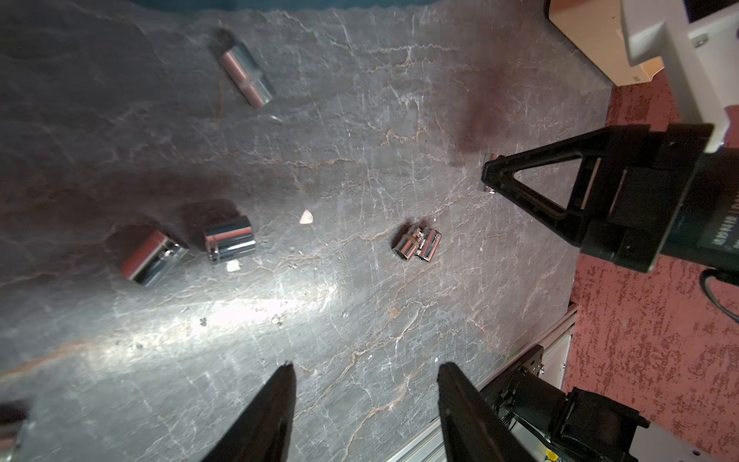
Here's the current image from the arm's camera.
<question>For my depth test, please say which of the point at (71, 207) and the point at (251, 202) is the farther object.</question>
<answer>The point at (251, 202).</answer>
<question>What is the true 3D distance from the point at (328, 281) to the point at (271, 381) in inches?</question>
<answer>About 4 inches.</answer>
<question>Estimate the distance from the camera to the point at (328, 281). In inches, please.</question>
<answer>That's 7 inches.</answer>
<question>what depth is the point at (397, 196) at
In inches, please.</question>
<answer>8 inches from the camera.</answer>
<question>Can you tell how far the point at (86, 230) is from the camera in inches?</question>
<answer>Roughly 4 inches from the viewpoint.</answer>
